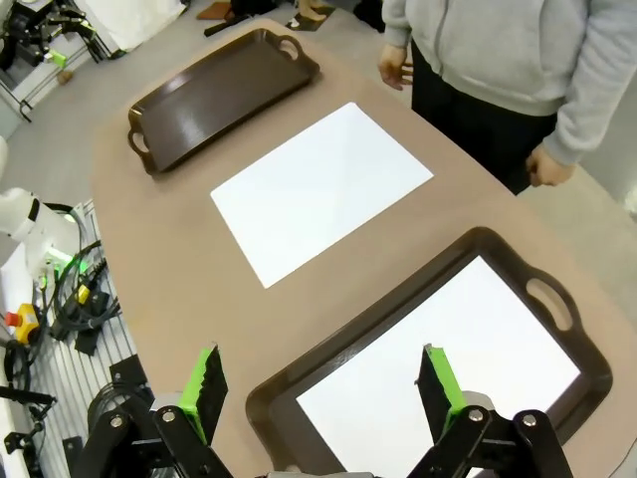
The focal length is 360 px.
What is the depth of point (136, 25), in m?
2.657
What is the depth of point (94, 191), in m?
0.672
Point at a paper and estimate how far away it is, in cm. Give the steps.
Pixel: (341, 171)
Endpoints: (236, 241), (391, 138)
Apparent size = sqrt((391 - 236)**2 + (241 - 138)**2) = 186 px
Physical size ~ 29.7 cm
Distance from the camera = focal length * physical size / apparent size = 360 * 29.7 / 186 = 57.5 cm
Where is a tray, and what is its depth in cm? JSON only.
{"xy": [251, 74], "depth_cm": 70.8}
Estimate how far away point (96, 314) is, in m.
0.694
